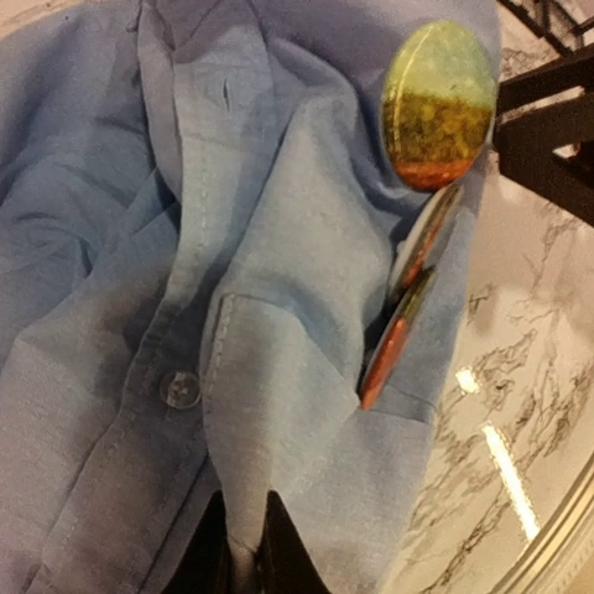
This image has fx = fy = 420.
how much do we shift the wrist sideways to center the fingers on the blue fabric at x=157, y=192 1.5 inches left
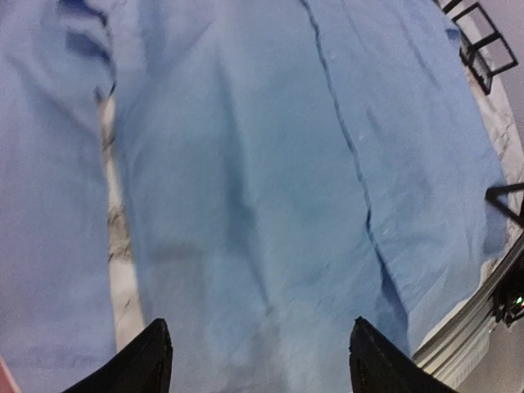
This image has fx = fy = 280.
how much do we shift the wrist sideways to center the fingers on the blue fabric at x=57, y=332 5.6 inches left
